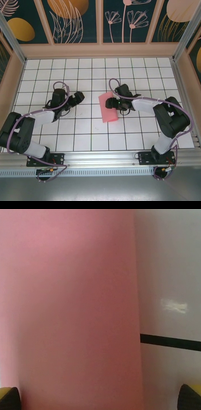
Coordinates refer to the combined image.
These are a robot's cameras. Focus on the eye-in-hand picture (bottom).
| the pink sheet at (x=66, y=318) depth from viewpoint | 3.3 inches |
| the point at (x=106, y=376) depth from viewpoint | 3.3 inches |
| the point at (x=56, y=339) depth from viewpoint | 3.3 inches |
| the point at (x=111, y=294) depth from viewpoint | 3.3 inches |
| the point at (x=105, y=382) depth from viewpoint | 3.3 inches |
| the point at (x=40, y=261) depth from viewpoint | 3.4 inches |
